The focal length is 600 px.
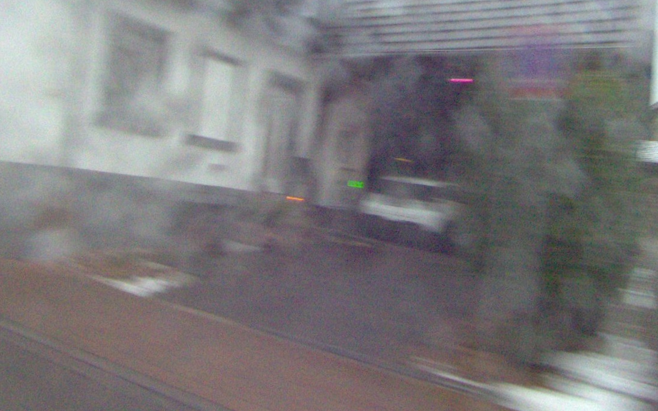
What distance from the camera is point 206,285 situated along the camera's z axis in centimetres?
795

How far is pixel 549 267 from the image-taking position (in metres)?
4.92

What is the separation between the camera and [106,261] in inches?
332

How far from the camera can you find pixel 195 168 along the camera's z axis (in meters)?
10.5

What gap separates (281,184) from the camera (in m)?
12.8

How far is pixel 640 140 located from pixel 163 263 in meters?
6.39

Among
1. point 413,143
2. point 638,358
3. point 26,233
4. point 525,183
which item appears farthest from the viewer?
point 413,143

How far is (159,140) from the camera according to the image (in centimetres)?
976

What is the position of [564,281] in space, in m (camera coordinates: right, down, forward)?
(1.89, 0.59, 4.79)

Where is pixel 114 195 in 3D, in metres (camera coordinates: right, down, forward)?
(-3.25, -0.14, 9.05)

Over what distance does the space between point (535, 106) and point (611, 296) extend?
1.71 metres

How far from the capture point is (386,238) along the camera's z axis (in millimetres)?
13612

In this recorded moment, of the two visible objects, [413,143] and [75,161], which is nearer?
[75,161]

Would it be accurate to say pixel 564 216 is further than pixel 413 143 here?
No

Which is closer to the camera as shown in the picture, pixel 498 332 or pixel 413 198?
pixel 498 332

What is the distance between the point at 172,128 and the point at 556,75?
684 centimetres

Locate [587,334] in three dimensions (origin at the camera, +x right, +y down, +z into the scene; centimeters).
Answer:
(310, 149, 716)

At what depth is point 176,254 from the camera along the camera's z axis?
9741 mm

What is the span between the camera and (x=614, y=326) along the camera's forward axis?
6.28 m

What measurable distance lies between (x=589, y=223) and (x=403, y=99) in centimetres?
1194

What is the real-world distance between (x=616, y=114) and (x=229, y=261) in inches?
238

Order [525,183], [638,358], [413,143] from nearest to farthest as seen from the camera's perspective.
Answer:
[525,183] < [638,358] < [413,143]

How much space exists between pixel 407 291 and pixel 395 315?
1271mm
